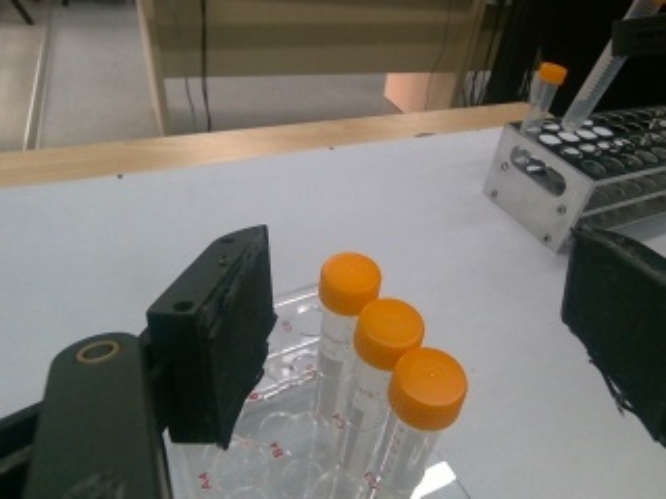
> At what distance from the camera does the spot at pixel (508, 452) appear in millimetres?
233 mm.
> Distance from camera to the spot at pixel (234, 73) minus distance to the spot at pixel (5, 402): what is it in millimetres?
1310 mm.
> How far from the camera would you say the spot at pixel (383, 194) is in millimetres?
416 mm.
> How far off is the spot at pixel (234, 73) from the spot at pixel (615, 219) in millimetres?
1423 mm.
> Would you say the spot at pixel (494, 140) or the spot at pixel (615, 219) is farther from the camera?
The spot at pixel (494, 140).
